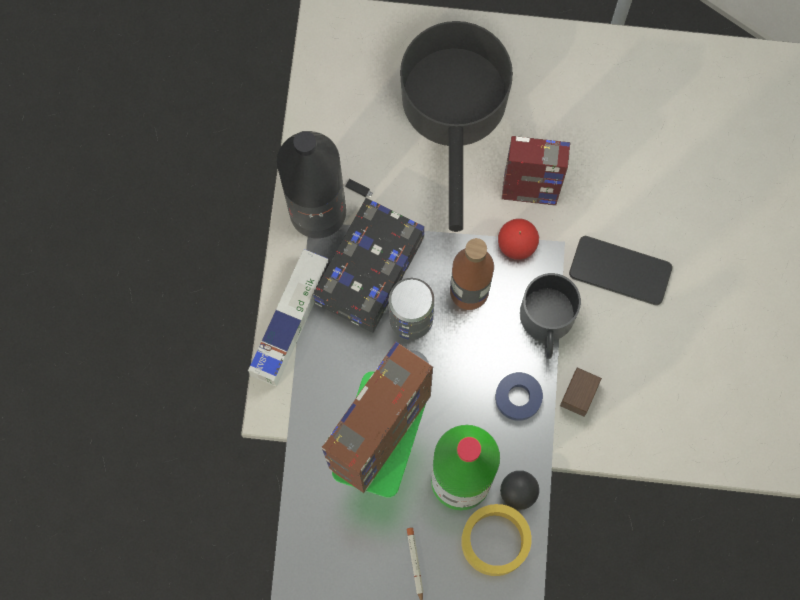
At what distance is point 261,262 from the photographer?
3.299 m

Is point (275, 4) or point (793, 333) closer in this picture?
point (793, 333)

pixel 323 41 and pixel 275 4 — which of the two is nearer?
pixel 323 41

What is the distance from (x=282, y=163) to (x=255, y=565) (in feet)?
4.169

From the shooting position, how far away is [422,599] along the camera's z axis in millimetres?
2205

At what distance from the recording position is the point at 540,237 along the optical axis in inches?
92.26

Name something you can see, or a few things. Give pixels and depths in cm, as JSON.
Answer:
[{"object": "box", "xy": [369, 264], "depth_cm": 226.9}]

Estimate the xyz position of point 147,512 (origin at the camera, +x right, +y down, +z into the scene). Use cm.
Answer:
(-52.2, 43.9, 316.9)

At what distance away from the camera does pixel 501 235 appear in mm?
2297

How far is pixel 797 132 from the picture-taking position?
2.383 metres

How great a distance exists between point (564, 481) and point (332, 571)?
1.056 metres

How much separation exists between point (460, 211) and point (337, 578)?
22.09 inches

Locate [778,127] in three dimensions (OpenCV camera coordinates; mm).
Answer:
(589, -268, 2385)

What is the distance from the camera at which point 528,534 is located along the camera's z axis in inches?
86.03

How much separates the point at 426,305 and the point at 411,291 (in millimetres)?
30

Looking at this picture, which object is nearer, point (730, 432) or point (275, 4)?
point (730, 432)

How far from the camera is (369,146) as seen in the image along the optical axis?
238.0cm

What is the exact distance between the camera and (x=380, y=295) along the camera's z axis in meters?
2.258
